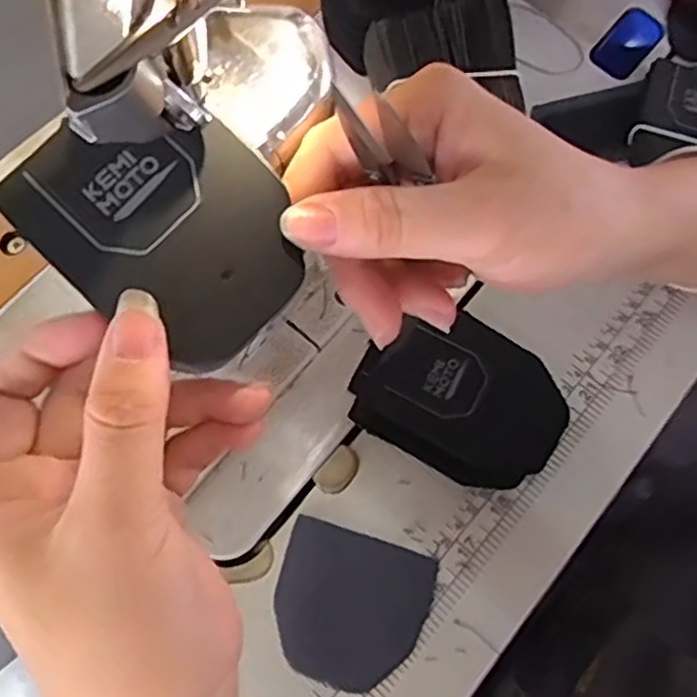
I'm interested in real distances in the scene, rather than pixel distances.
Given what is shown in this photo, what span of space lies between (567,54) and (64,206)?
1.100 feet

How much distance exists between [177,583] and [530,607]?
20.6 cm

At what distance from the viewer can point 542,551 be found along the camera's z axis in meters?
0.342

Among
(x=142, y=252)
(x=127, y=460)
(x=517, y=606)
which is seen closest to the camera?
(x=127, y=460)

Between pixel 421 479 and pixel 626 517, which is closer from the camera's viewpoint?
pixel 421 479

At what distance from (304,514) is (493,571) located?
0.309 ft

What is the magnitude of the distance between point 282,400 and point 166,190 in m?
0.180

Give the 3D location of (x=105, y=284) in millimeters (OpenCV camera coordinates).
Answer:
(-67, -18, 192)

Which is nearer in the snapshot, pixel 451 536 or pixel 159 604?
pixel 159 604

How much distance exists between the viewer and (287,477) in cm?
35.3

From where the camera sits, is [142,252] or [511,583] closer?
[142,252]

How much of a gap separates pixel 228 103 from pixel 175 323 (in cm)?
6.7

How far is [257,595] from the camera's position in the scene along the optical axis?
0.342 meters

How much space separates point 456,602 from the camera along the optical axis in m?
0.336

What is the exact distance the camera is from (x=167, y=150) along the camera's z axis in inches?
7.71

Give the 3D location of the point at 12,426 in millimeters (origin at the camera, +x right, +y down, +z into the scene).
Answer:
(-94, 22, 200)

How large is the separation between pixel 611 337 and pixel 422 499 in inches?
5.20

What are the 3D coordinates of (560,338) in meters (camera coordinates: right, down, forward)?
(0.112, -0.006, 0.369)

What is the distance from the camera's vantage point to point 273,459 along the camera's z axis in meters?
0.354

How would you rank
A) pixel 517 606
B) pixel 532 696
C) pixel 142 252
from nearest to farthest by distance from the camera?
pixel 142 252 → pixel 517 606 → pixel 532 696

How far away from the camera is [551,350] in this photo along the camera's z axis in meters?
0.366

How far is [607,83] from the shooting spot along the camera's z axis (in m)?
0.412

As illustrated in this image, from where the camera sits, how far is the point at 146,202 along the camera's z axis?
195 mm
